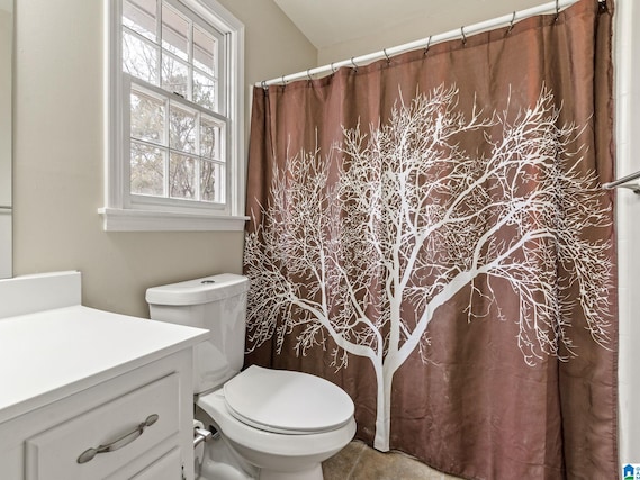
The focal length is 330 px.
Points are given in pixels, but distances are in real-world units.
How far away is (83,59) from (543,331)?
190 cm

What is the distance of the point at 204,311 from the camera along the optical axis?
121cm

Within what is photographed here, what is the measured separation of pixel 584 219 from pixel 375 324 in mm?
922

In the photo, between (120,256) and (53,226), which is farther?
(120,256)

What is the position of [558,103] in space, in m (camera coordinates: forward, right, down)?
(1.30, 0.91, -0.52)

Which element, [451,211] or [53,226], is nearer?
[53,226]

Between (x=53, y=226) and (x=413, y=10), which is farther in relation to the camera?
(x=413, y=10)

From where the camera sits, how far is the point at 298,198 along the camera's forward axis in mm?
1731

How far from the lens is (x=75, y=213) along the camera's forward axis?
1024mm

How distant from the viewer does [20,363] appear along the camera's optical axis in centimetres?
57

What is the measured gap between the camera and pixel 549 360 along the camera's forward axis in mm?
1293

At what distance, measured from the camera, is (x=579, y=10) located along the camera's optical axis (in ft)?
4.06

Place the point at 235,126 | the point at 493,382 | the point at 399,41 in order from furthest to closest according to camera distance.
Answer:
the point at 399,41 > the point at 235,126 > the point at 493,382

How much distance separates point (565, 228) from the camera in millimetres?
1305

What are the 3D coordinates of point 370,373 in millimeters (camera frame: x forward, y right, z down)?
(1620, 243, 655)

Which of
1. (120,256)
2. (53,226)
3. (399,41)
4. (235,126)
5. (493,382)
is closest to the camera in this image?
(53,226)

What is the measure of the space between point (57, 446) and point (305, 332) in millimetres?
1297

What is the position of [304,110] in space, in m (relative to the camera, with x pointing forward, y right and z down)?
(1.74, -0.09, -0.69)

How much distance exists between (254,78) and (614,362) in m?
2.05

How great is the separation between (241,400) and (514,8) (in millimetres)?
2399

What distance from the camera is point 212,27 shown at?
1.60 meters

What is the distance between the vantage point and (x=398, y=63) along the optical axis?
1.54 metres

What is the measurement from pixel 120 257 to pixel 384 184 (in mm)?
1144
